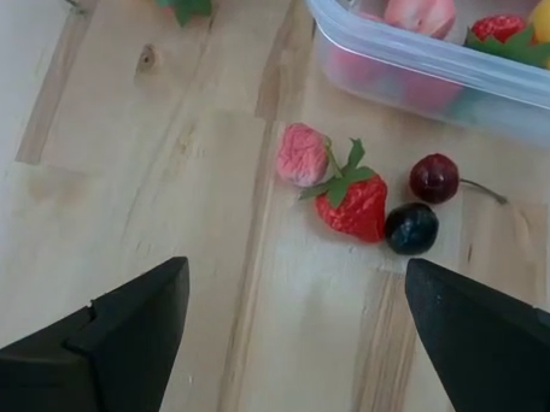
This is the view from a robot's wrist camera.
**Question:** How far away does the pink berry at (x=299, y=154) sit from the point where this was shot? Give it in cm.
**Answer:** 17.6 centimeters.

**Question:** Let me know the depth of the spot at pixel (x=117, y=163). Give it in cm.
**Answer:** 18.8 centimeters.

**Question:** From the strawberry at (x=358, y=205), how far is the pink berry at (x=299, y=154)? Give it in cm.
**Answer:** 3.5 centimeters.

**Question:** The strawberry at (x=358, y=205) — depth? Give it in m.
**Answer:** 0.165 meters.

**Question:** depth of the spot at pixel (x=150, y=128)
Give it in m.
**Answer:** 0.193 meters.

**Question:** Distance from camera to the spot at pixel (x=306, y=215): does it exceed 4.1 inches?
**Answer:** Yes.

